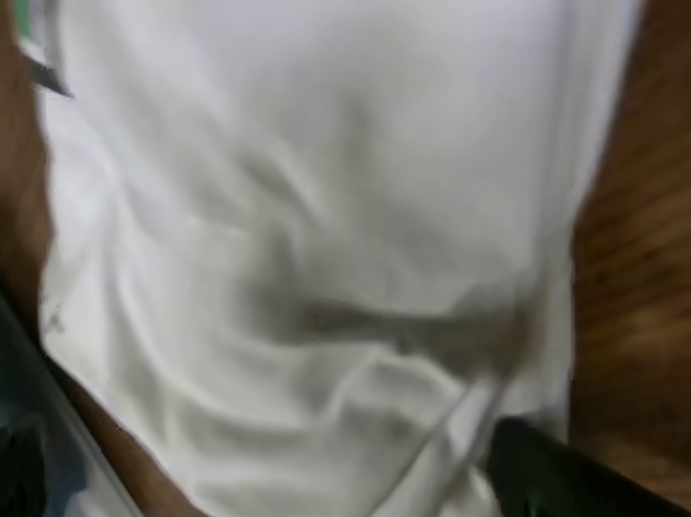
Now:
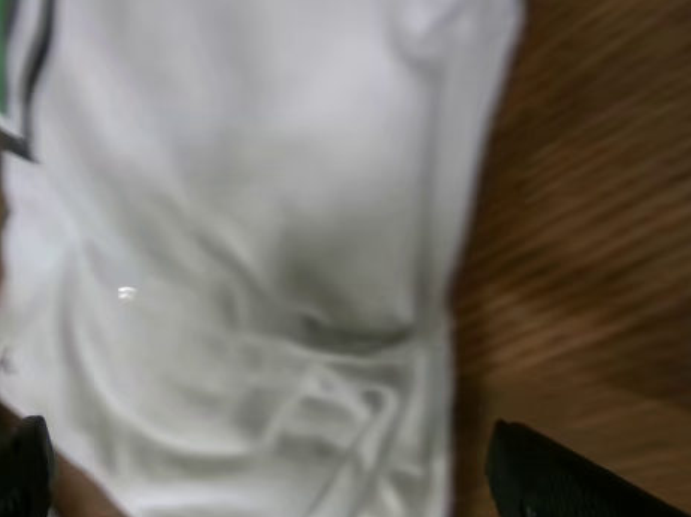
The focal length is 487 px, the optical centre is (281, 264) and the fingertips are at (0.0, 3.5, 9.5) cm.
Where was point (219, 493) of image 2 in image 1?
[276, 472]
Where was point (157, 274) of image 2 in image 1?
[201, 214]
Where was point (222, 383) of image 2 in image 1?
[278, 344]
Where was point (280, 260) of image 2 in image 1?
[349, 186]
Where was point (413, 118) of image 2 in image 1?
out of view
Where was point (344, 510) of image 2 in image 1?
[427, 498]
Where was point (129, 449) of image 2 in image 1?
[178, 416]
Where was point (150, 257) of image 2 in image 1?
[195, 193]
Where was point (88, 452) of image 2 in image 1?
[138, 417]
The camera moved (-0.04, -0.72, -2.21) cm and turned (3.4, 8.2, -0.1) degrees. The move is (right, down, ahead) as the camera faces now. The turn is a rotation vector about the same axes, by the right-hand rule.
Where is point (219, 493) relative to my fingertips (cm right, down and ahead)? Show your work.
Same point in image 1: (276, 472)
Lens distortion: small, but the parallax is too slight for a reliable depth
Depth by eye: about 13.6 cm
Right of the camera = (x - centre x) * depth / focal length = (219 - 281) * 13.6 / 487 = -1.7 cm
Down from the camera = (y - centre y) * depth / focal length = (493 - 264) * 13.6 / 487 = 6.4 cm
From the fingertips = (right, down, depth) - fingertips = (-1.7, 6.4, 13.6) - (0.0, 3.5, 9.5) = (-1.7, 2.9, 4.1) cm
Between the fingers? no
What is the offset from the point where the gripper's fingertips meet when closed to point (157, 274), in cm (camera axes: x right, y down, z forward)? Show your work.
Same point in image 1: (201, 214)
Lens distortion: small
With the camera's turn undone = (201, 214) rotated by (-3.4, -8.2, 0.1) degrees = (128, 242)
Disparity in y = 242 - 274 = -32 px
Pixels from centre = 242 - 264 = -22 px
Depth = (focal length * move down - pixels from centre * move ahead) / disparity = (487 * (-0.72) - (-22) * (-2.21)) / (-32) = (-350.64 - 48.62) / (-32) = -399.26 / (-32) = 12.5 cm
Right of the camera = (x - centre x) * depth / focal length = (157 - 281) * 12.5 / 487 = -3.2 cm
Down from the camera = (y - centre y) * depth / focal length = (274 - 264) * 12.5 / 487 = 0.3 cm
From the fingertips = (right, down, depth) - fingertips = (-3.2, 0.3, 12.5) - (0.0, 3.5, 9.5) = (-3.2, -3.2, 3.0) cm
Between the fingers? no
